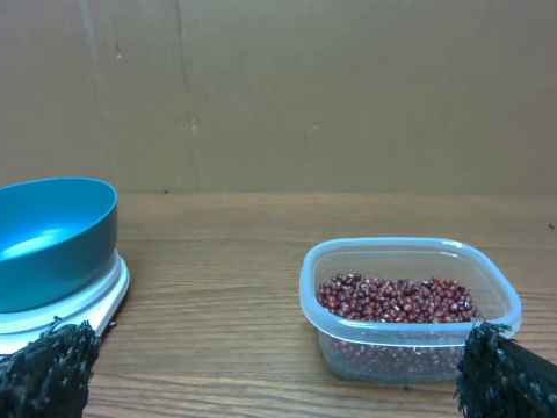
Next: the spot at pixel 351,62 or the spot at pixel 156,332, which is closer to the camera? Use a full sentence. Of the spot at pixel 351,62 and the spot at pixel 156,332, nearest the camera position is the spot at pixel 156,332.
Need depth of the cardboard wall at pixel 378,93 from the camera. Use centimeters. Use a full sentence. From where the picture was taken, the cardboard wall at pixel 378,93 is about 55.3 cm away.
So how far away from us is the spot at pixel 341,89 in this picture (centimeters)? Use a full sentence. The spot at pixel 341,89 lies at roughly 55.5 cm from the camera.
